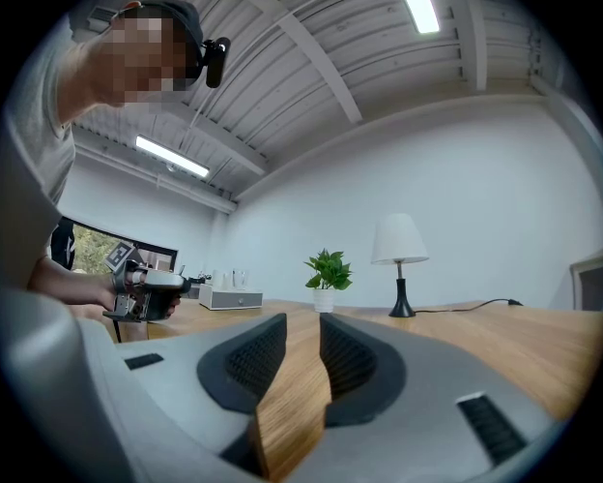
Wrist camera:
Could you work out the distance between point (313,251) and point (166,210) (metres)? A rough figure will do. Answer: 3.4 m
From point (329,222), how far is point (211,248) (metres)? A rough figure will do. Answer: 2.9 m
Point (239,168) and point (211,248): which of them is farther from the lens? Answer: Point (211,248)
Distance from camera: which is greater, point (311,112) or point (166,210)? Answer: Point (166,210)
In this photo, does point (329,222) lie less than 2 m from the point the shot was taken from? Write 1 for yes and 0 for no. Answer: 1
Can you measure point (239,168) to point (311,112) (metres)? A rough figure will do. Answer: 1.8 m
